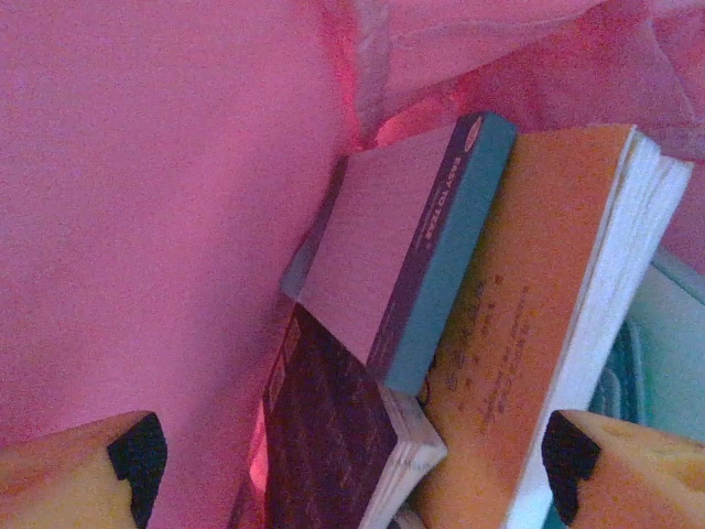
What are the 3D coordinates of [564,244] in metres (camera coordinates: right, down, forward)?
(0.053, -0.006, 0.107)

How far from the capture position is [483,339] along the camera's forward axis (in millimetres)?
127

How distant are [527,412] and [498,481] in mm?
21

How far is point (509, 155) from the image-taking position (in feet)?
0.429

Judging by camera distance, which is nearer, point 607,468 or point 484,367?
point 607,468

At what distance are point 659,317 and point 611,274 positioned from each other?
3.6cm

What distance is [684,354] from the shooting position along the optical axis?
0.388ft

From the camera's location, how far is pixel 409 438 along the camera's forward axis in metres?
0.131

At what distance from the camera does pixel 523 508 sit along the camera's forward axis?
0.354 ft

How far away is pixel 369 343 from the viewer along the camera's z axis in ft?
0.473

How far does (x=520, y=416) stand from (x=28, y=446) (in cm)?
10.6

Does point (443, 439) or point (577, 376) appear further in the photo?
point (443, 439)

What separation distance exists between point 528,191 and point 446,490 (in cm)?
9.1

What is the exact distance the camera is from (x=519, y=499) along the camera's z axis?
10.7 centimetres

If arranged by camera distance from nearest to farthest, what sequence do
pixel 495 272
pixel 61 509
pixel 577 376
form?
pixel 61 509 → pixel 577 376 → pixel 495 272

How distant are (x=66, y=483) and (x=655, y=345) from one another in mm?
141

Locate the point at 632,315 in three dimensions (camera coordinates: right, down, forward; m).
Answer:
(0.082, 0.014, 0.126)

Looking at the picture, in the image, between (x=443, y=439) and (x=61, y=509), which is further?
(x=443, y=439)

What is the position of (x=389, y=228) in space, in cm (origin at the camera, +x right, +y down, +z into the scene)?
(1.3, -1.5, 15.6)

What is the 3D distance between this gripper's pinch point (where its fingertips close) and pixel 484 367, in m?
0.049

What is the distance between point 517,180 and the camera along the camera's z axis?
0.126m

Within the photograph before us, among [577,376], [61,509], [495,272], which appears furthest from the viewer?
[495,272]

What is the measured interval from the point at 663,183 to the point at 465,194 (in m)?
0.048

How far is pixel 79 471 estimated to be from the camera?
6.7cm

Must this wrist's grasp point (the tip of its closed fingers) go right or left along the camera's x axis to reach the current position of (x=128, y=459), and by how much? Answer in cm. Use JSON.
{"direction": "left", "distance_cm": 4.3}

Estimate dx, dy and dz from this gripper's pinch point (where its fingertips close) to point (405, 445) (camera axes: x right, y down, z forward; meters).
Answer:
(0.015, 0.018, 0.036)

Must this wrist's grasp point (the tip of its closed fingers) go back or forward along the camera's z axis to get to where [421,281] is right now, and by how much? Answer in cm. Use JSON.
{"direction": "forward", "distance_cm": 3.5}
